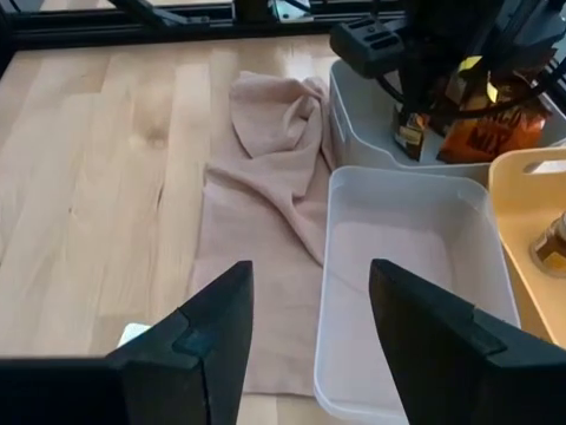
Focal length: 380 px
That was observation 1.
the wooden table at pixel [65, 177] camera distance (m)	0.40
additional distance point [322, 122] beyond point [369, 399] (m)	0.13
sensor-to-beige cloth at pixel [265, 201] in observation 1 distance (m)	0.37
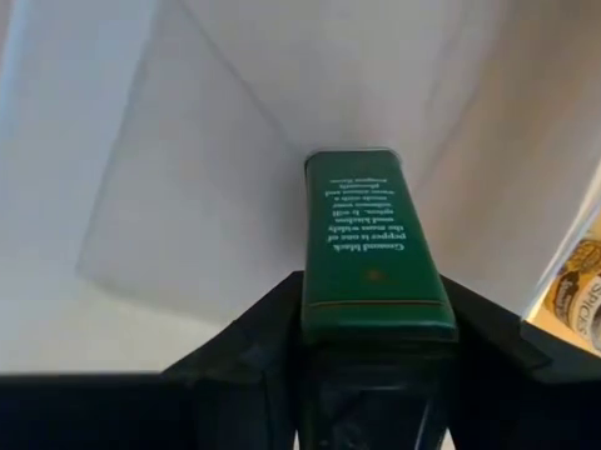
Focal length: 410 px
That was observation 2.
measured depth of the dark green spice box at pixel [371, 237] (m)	0.09
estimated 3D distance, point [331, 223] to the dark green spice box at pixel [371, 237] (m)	0.01
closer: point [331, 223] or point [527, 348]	point [527, 348]
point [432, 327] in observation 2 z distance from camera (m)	0.07
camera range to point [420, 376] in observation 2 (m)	0.07
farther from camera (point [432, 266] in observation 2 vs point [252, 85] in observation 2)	point [252, 85] in observation 2
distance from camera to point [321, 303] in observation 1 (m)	0.31
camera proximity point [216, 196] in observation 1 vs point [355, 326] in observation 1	point [355, 326] in observation 1
